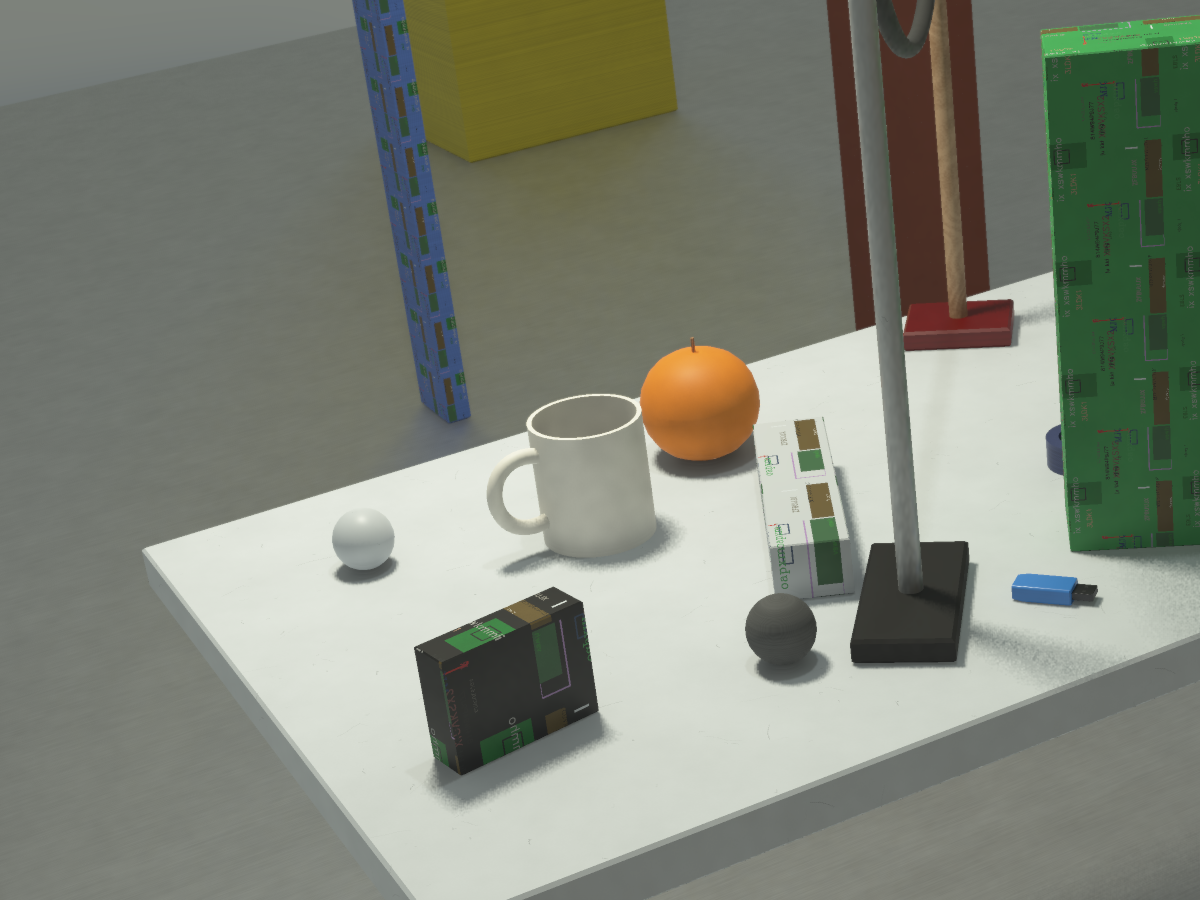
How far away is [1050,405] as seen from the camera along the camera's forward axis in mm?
1541

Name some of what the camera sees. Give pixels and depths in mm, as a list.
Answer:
- plug (1051, 589): 1278 mm
- ball (363, 538): 1417 mm

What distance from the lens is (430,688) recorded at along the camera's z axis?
3.893 feet

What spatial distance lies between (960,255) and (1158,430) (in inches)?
15.08

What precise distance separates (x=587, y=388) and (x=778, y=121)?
138.3cm

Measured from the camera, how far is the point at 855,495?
4.754 feet

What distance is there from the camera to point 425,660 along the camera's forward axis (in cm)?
118.0

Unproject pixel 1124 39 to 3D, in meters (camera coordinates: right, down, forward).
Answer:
(0.286, -0.224, 1.232)

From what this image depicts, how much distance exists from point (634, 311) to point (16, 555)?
1.080 meters

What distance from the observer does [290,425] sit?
3343mm

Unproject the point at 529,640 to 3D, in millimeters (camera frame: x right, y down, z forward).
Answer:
(-37, 101, 1195)

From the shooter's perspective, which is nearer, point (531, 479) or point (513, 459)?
point (513, 459)

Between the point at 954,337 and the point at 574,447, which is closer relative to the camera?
the point at 574,447

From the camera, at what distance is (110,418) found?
3467 mm

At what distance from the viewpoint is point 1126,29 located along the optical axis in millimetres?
1251

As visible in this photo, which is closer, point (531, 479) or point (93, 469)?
point (531, 479)

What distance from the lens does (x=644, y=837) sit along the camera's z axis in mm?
1116

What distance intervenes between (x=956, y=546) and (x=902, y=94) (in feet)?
5.077
